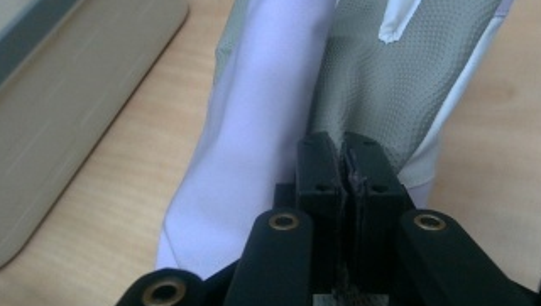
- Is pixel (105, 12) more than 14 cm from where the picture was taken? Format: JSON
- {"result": true}
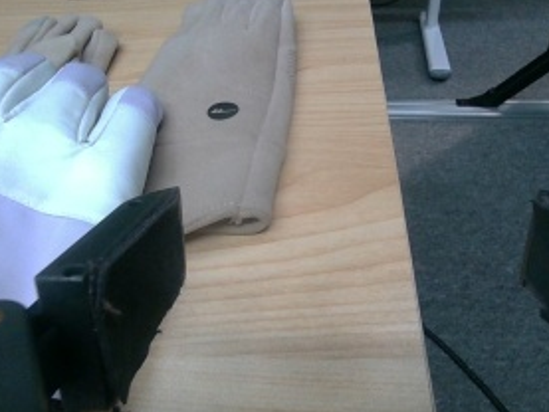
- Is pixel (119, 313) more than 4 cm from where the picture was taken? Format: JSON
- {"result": true}
